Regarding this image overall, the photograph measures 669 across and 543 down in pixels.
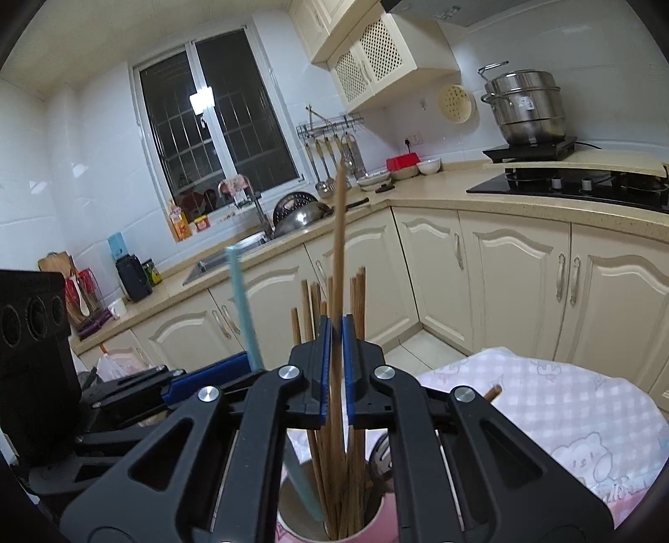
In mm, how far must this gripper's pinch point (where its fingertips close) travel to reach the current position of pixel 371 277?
1071

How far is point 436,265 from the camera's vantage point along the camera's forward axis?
1.019 meters

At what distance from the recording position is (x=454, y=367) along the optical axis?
11.81 inches

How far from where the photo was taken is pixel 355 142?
161.4 cm

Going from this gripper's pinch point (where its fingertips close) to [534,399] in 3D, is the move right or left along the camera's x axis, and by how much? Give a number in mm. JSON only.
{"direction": "right", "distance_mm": 224}

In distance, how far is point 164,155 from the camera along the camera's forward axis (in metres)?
1.272

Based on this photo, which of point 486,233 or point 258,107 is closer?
point 486,233

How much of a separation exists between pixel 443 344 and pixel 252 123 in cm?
173.6

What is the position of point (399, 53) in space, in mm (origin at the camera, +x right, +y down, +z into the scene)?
(286, -931, 883)

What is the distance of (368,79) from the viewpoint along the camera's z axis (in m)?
1.178

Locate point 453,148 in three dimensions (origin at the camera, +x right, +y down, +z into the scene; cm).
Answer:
(67.4, -63.2, 129.9)

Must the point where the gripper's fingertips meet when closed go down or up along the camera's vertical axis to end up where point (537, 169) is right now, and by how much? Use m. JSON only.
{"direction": "up", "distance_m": 0.302}

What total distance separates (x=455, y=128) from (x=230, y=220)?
1411mm

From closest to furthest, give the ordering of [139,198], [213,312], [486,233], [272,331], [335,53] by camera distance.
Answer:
[486,233]
[213,312]
[272,331]
[139,198]
[335,53]

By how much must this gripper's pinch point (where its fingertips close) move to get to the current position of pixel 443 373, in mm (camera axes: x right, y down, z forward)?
(142, 119, 171)

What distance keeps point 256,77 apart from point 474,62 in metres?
1.338

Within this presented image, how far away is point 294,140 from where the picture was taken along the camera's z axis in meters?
1.519

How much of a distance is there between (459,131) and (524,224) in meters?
0.895

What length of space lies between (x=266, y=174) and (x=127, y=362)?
1339 millimetres

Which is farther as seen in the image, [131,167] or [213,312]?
[131,167]

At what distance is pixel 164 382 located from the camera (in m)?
0.115

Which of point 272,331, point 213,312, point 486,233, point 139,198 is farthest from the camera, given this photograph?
point 139,198

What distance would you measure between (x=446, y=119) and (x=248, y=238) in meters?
1.315

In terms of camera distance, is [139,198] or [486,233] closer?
[486,233]

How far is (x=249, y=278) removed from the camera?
97.8 cm

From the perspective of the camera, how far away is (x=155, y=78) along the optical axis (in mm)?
1097

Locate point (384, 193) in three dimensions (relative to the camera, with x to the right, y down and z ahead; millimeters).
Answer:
(248, -338, 1320)
